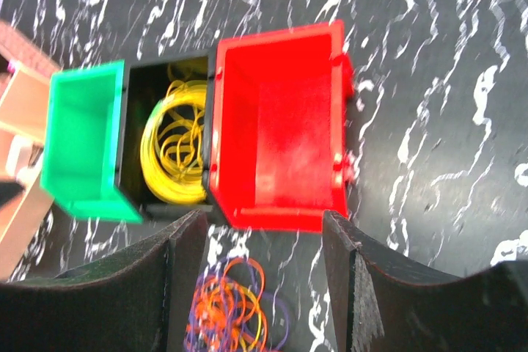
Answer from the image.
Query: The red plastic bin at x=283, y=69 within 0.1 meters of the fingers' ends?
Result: No.
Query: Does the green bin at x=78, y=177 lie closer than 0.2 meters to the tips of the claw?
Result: No.
